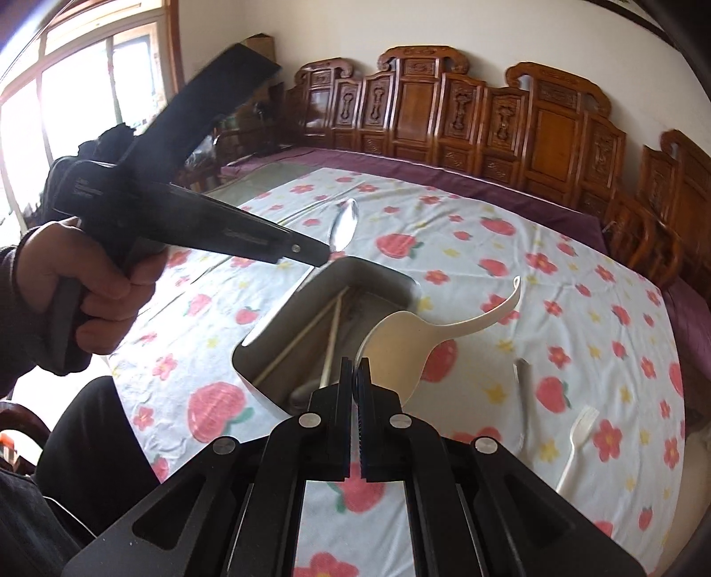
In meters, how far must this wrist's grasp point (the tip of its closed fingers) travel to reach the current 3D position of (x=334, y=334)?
0.20

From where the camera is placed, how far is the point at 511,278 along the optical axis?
15.48 inches

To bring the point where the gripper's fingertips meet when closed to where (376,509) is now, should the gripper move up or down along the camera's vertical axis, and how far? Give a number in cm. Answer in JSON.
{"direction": "down", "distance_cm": 14.6}

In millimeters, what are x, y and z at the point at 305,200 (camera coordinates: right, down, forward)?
(-121, -245, 642)

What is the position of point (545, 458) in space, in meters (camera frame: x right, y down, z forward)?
(0.195, 0.162, 0.193)

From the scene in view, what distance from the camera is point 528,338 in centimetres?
30.6

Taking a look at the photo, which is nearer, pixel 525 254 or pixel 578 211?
pixel 525 254

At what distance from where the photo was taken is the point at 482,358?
0.959 feet

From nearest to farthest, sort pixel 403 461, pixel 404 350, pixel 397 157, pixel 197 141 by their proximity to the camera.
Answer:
pixel 403 461 < pixel 197 141 < pixel 404 350 < pixel 397 157

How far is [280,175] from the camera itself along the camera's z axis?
0.83 metres

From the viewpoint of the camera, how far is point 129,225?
8.2cm

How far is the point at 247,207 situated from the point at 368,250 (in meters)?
0.39

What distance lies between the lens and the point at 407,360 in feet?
0.50

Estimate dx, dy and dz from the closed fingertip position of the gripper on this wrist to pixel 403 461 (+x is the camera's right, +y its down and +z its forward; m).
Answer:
(0.013, 0.009, -0.063)

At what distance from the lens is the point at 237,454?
62mm

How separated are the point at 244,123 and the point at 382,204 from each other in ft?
5.17

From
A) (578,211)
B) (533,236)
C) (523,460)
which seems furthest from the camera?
(578,211)

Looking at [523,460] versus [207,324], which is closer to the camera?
[523,460]

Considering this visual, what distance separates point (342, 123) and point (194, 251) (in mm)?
1358

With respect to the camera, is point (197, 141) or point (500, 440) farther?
point (500, 440)

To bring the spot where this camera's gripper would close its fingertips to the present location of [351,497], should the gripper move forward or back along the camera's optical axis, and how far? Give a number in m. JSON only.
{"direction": "forward", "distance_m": 0.066}

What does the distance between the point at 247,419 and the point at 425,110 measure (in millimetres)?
1451

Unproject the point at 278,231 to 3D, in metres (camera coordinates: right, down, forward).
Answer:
(-0.039, -0.035, 0.135)

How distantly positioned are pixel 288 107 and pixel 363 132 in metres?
0.73

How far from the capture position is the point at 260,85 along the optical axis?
3.66 inches

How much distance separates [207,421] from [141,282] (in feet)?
0.65

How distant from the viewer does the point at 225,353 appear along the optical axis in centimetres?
31.7
